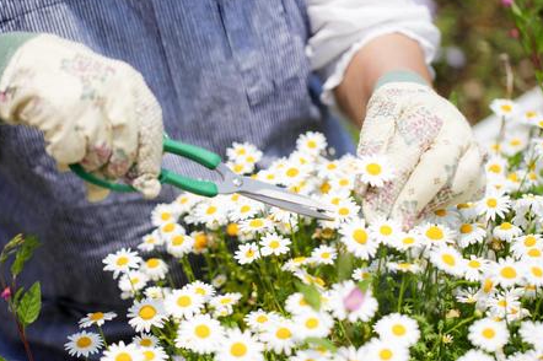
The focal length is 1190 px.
**How long is the metal shear blade at x=269, y=194 in reality? (Unit: centimetres) Tell me briefly.**
close to 9.2cm

**the metal shear blade at x=269, y=194, width
(Unit: centimetres) Tell me briefly.**
Maybe 1.5cm.

**Hey, how wide's the green shear handle at x=165, y=173? (Unit: centimetres) Tell me briefly.**
Around 3.6cm, I'd say.

**Find the distance between the green shear handle at x=165, y=173 and the camera. (Unit: centimetres) Tell me briefly.**
That's 87.8cm.

**Measure the green shear handle at x=165, y=173 for me, longest side. (Unit: centimetres) Tell me briefly.**
10.6cm or so.

**How long is the pruning shears please? (Unit: centimetres) Tell me briefly.**
About 19.1cm.

